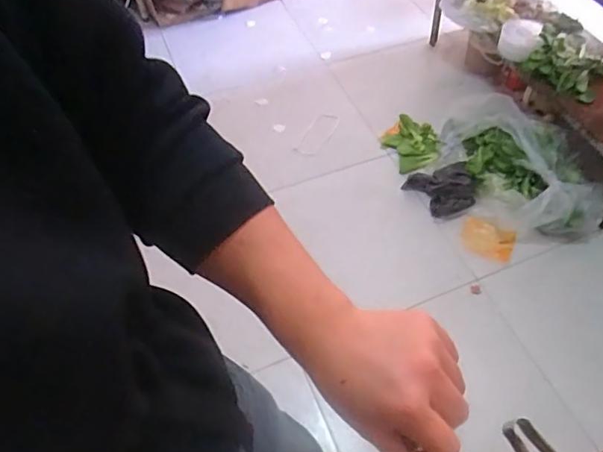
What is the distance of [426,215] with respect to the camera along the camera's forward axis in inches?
66.21

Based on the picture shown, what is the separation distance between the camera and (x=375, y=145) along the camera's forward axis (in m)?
1.870

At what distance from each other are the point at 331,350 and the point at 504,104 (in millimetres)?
1652

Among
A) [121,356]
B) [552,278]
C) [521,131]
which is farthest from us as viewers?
[521,131]

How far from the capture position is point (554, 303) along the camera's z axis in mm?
1455

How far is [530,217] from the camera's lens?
154.0 cm

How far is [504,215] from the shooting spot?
159.1cm

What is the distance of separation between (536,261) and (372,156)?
671mm

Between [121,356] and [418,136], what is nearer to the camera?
[121,356]

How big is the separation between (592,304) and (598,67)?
0.849m

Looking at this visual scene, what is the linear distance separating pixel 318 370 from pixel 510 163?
1.574 meters

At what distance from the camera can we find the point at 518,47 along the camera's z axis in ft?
5.788

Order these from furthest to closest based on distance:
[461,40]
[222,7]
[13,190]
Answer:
1. [222,7]
2. [461,40]
3. [13,190]

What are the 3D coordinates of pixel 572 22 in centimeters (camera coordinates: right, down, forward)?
(103.2, -77.7, 188.0)

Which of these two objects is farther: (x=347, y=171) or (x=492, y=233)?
(x=347, y=171)

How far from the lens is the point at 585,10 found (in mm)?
1808

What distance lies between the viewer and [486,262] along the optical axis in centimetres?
157.3

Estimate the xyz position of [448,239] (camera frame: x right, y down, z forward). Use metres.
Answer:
(0.481, 0.045, 1.635)

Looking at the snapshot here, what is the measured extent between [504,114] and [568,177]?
1.008ft

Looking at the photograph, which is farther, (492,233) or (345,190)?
(345,190)

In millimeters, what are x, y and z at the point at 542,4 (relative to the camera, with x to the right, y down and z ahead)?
(956, -876, 1969)

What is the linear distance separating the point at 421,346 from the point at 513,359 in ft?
3.972

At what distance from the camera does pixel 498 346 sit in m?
1.412
